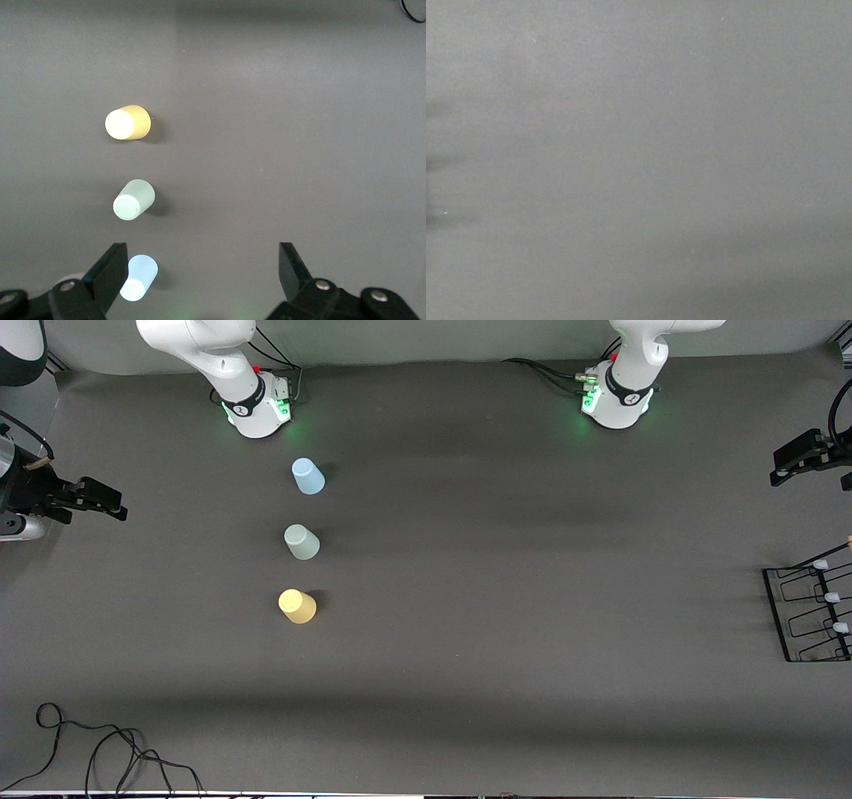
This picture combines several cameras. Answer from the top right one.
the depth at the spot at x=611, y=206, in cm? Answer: 63.2 centimetres.
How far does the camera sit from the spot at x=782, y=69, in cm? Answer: 61.8 centimetres.
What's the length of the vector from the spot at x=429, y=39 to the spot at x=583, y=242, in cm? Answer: 31.8 centimetres.
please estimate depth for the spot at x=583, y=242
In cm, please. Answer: 63.7 centimetres.
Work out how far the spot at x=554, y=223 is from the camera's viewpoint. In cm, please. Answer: 63.4 centimetres.
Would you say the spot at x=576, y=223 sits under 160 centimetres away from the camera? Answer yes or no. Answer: Yes.
